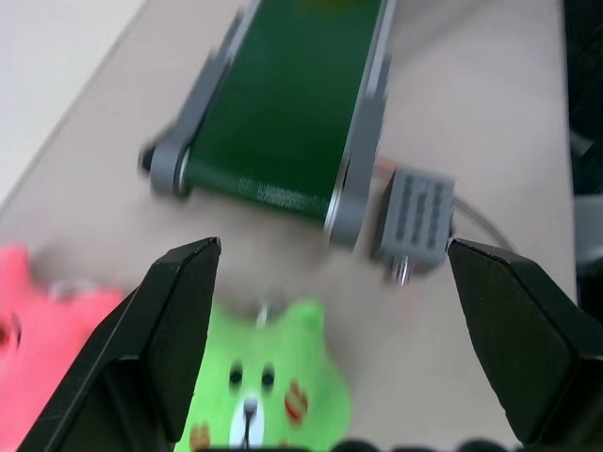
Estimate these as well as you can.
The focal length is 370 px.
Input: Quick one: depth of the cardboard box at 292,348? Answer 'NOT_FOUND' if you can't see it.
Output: NOT_FOUND
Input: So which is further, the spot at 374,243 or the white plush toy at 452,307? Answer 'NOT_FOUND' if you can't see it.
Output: NOT_FOUND
Input: From this vantage point, how far off is the green toy at 259,396? Answer 'NOT_FOUND' if you can't see it.
Output: 168 millimeters
Input: If I'm looking through this camera, how far away is the spot at 410,69?
Output: 322 millimeters
